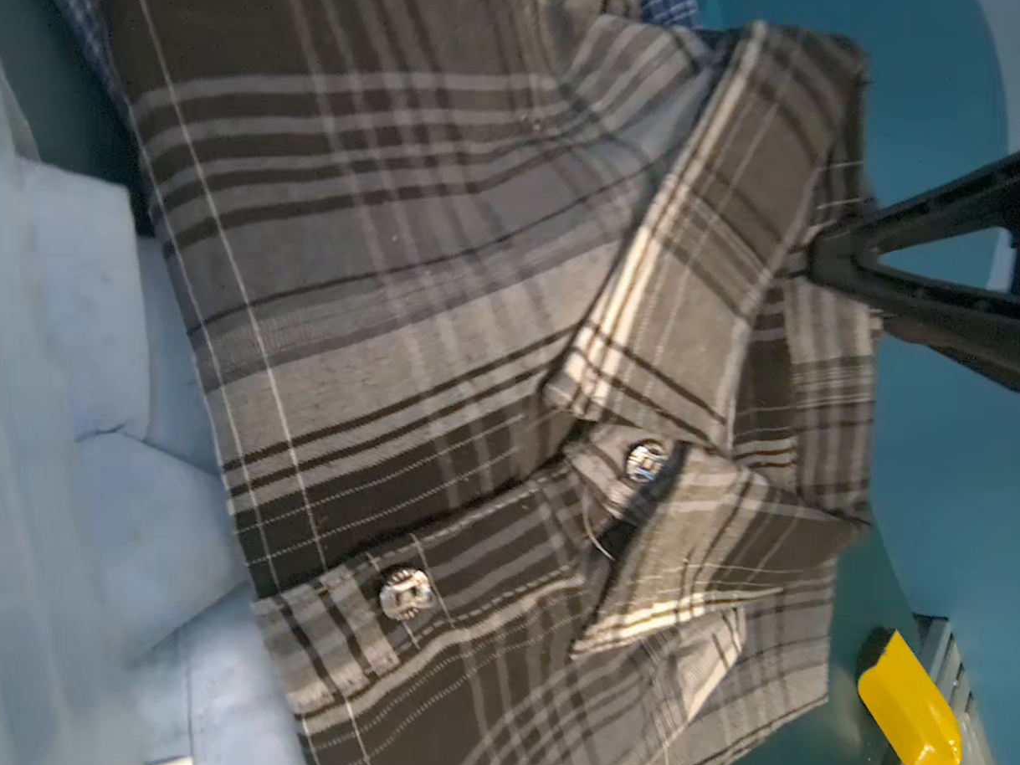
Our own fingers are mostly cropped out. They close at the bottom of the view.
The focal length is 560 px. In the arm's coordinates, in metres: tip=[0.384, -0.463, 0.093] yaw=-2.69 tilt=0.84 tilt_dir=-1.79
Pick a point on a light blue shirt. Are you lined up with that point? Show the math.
Light blue shirt: pixel (168, 496)
Spot straight below the gripper: (325, 693)
Gap right in the image ≈ -0.034 m
Gap up in the image ≈ 0.044 m
Image right, in the arm's axes = (cos(yaw), sin(yaw)) = (cos(-2.69), sin(-2.69)) = (-0.900, -0.436)
Image up, in the arm's axes = (-sin(yaw), cos(yaw)) = (0.436, -0.900)
Move = gap right × image right + gap up × image up = -0.034 × (-0.900, -0.436) + 0.044 × (0.436, -0.900) = (0.050, -0.025) m
New position = tip + move = (0.384, -0.463) + (0.050, -0.025) = (0.434, -0.488) m
Length of the move = √(0.050² + (-0.025)²) = 0.056 m
Lined up (within 0.02 m)? 0.056 ≥ 0.02, so no
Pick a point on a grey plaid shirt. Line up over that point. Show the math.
Grey plaid shirt: pixel (427, 278)
Spot straight below the gripper: (325, 693)
Gap right in the image ≈ 0.018 m
Gap up in the image ≈ 0.097 m
Image right, in the arm's axes = (cos(yaw), sin(yaw)) = (cos(-2.69), sin(-2.69)) = (-0.900, -0.436)
Image up, in the arm's axes = (-sin(yaw), cos(yaw)) = (0.436, -0.900)
Move = gap right × image right + gap up × image up = 0.018 × (-0.900, -0.436) + 0.097 × (0.436, -0.900) = (0.026, -0.095) m
New position = tip + move = (0.384, -0.463) + (0.026, -0.095) = (0.410, -0.558) m
Length of the move = √(0.026² + (-0.095)²) = 0.098 m
Lined up before moving (within 0.02 m)? 0.098 ≥ 0.02, so no
